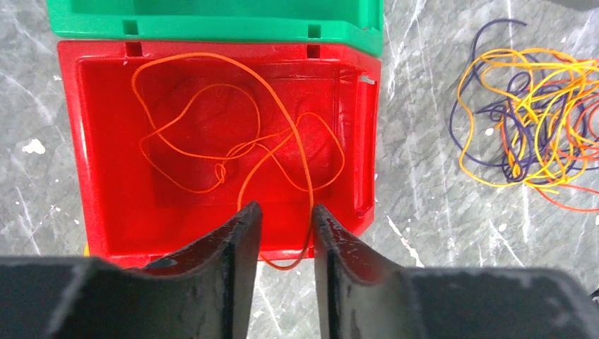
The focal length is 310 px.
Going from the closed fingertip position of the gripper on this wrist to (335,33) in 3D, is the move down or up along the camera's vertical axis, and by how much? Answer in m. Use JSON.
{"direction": "up", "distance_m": 0.089}

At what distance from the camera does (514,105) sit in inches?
10.35

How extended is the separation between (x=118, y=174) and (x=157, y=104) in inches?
2.57

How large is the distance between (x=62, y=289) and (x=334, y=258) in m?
0.060

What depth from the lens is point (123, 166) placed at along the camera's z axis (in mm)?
181

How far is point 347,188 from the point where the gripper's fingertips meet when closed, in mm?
86

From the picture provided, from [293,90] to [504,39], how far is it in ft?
0.602

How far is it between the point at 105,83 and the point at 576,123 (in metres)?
0.372

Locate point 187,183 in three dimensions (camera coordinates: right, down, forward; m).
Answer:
(-0.086, 0.010, 0.236)

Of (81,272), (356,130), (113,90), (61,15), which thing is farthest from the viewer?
(356,130)

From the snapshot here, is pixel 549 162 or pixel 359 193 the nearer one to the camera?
pixel 359 193

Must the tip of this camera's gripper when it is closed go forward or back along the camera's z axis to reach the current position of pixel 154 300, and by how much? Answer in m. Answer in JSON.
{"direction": "back", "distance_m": 0.105}

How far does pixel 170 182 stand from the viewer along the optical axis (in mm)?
233

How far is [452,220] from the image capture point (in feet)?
0.918

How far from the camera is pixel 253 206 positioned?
0.132 meters

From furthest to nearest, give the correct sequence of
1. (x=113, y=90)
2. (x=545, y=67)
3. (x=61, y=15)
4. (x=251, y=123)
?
(x=545, y=67), (x=251, y=123), (x=113, y=90), (x=61, y=15)

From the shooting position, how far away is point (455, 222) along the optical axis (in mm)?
281

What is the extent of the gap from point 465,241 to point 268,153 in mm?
203

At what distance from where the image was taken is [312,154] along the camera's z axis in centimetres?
24.6

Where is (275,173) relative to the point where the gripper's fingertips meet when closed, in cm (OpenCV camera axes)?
(-1.2, -1.6, 9.6)

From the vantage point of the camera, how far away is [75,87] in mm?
146

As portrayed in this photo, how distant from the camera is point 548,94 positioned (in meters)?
0.260

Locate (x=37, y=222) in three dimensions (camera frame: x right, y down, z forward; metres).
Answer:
(-0.200, 0.039, 0.231)

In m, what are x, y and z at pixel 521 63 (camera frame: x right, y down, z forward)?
(0.189, -0.091, 0.255)

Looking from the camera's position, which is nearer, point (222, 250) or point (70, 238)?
point (222, 250)

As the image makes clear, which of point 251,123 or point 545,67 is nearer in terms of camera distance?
point 251,123

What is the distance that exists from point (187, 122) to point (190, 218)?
0.071m
